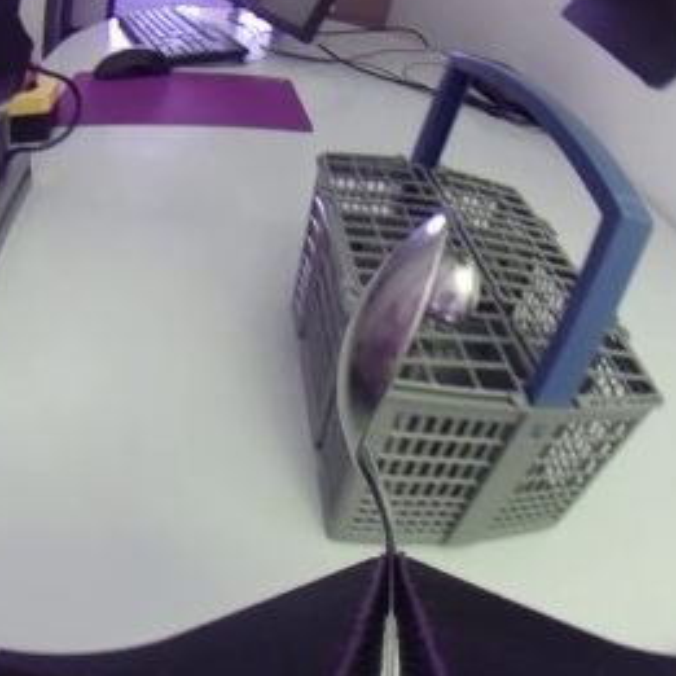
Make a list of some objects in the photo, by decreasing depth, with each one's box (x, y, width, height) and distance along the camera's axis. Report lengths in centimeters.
computer keyboard: [119, 8, 127, 57]; 87.3 cm
purple mat: [57, 73, 256, 59]; 69.9 cm
black computer mouse: [93, 47, 78, 33]; 69.6 cm
gray plastic cutlery basket: [293, 54, 367, 490]; 25.4 cm

